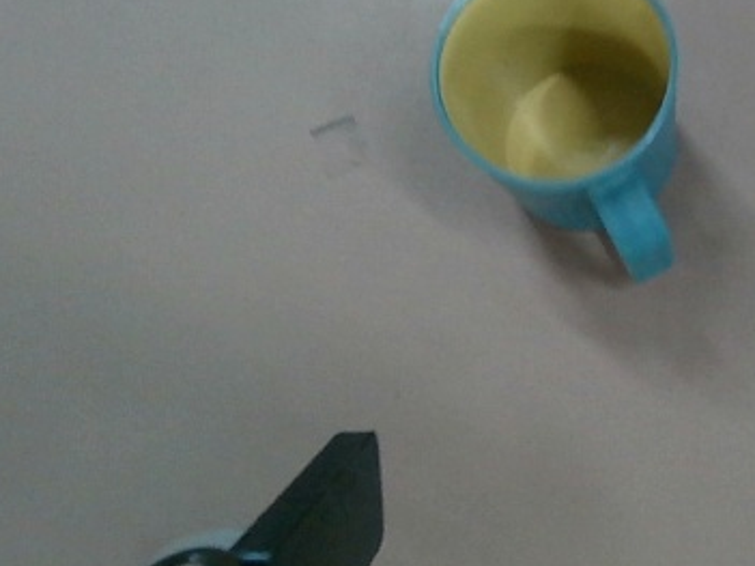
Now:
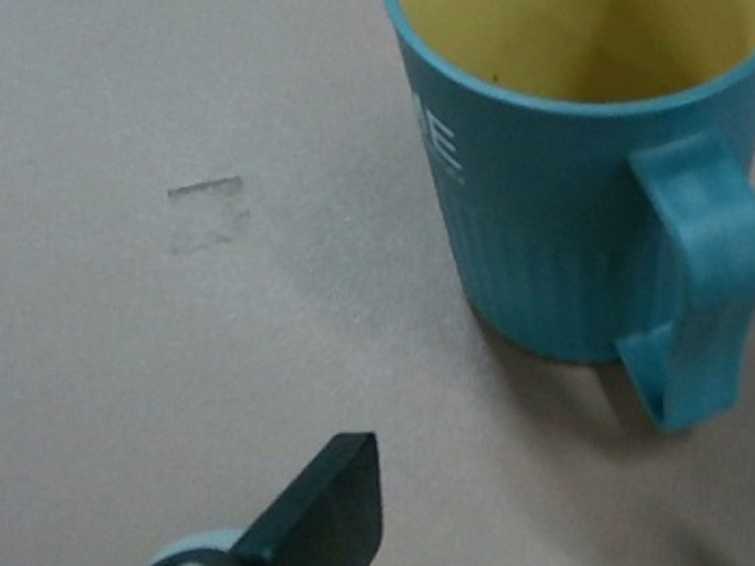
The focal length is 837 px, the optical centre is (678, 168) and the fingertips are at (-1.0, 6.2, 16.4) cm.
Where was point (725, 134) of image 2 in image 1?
[641, 171]
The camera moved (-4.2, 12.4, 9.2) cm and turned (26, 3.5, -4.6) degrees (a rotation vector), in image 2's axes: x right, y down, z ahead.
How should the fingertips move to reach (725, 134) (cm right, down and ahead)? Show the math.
In image 1: (641, 171)
Lens distortion: small
Corrected for the turn = (641, 171) rotated by (-26, -3.5, 4.6) degrees = (565, 575)
Disparity in y = 575 - 134 = 441 px
Pixels from centre = 575 - 168 = 407 px
Depth = (focal length * move down - pixels from centre * move ahead) / disparity = (837 * 12.4 - 407 * 9.2) / 441 = (10378.8 - 3744.4) / 441 = 6634.4 / 441 = 15.0 cm
Right of the camera = (x - centre x) * depth / focal length = (725 - 678) * 15.0 / 837 = 0.8 cm
Down from the camera = (y - centre y) * depth / focal length = (134 - 168) * 15.0 / 837 = -0.6 cm
From the fingertips = (right, down, depth) - fingertips = (0.8, -0.6, 15.0) - (-1.0, 6.2, 16.4) = (1.8, -6.8, -1.4) cm
Between the fingers? no
